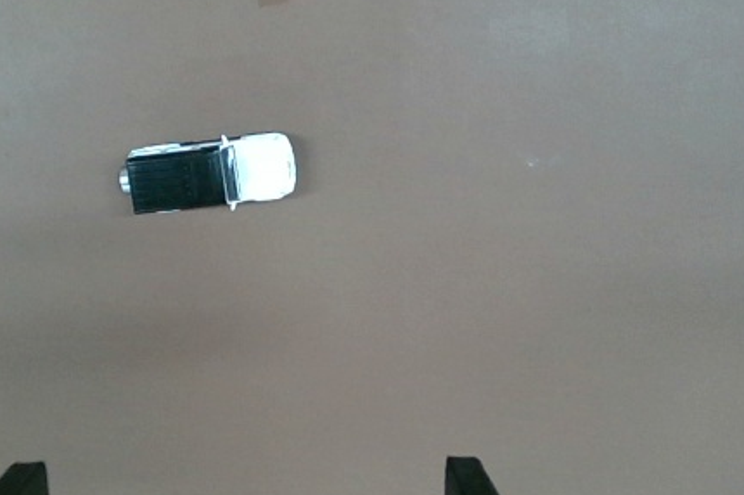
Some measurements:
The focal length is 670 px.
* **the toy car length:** 5.3 inches.
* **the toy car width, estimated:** 1.9 inches.
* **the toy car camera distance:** 20.3 inches.
